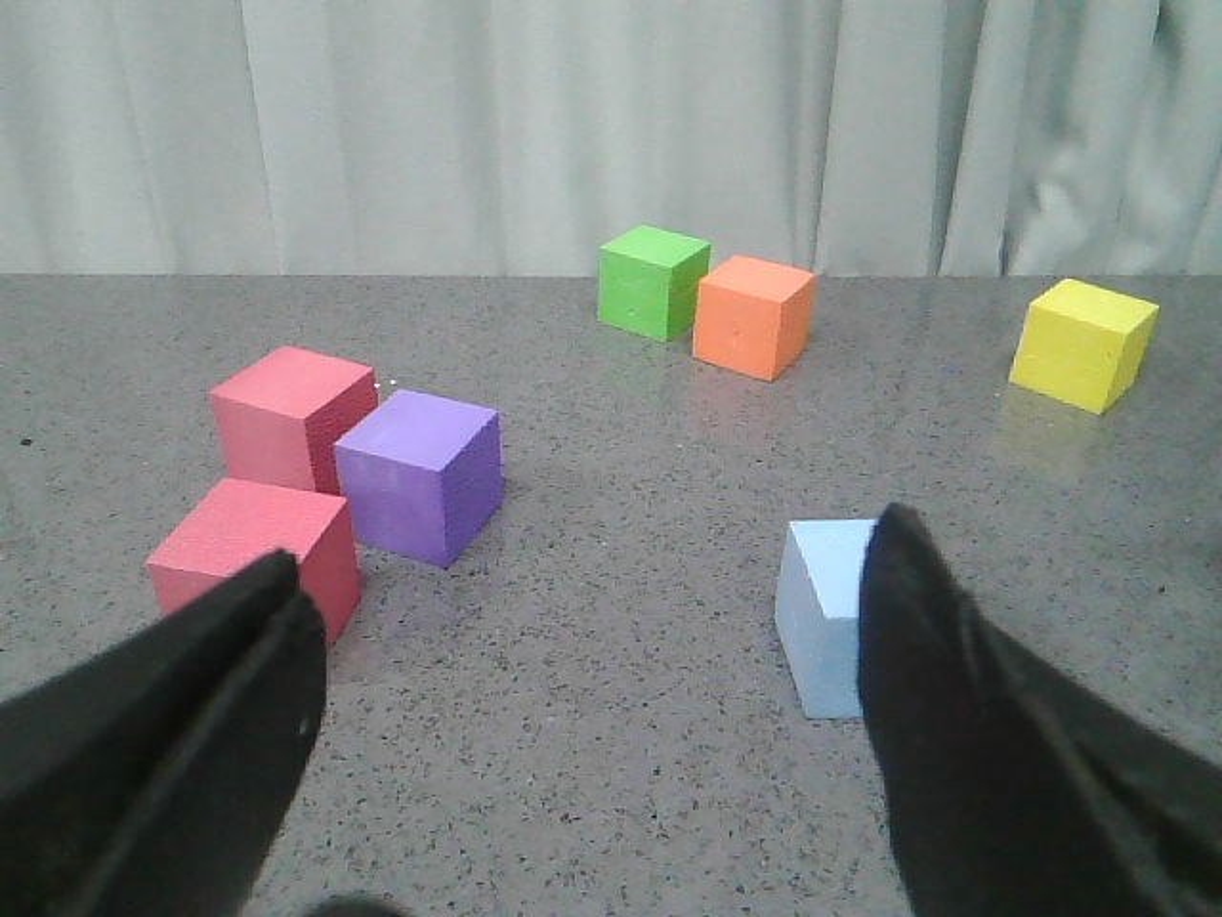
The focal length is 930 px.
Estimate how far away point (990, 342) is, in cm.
69.4
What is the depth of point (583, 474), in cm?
54.1
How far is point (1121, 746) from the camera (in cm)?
7.2
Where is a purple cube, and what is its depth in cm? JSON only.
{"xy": [422, 482], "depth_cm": 44.5}
